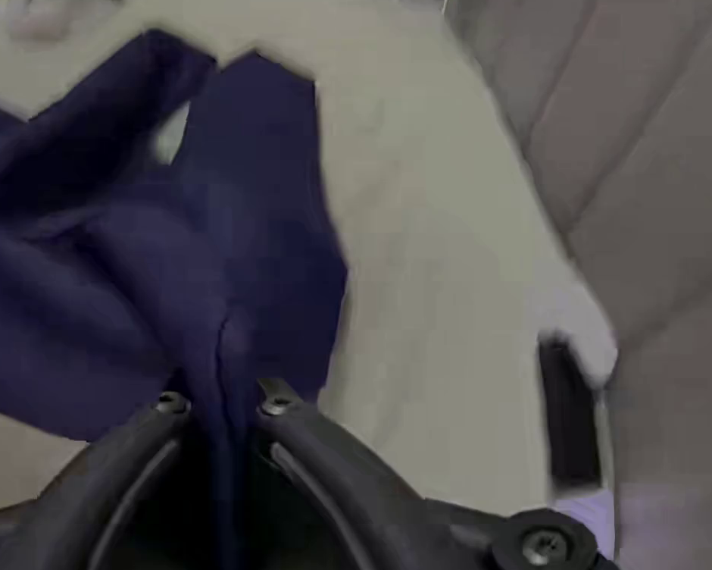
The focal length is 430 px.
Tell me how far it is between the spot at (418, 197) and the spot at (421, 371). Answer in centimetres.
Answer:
Roughly 19.3 centimetres.
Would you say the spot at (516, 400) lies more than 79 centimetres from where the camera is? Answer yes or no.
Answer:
no
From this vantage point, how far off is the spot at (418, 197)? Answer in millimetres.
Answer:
Roughly 462 millimetres.
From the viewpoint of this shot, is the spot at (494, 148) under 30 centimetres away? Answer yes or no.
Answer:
no
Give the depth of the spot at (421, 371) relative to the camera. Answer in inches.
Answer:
The camera is 14.2 inches from the spot at (421, 371).
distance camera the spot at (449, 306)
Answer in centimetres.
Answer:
It's roughly 39.9 centimetres from the lens.
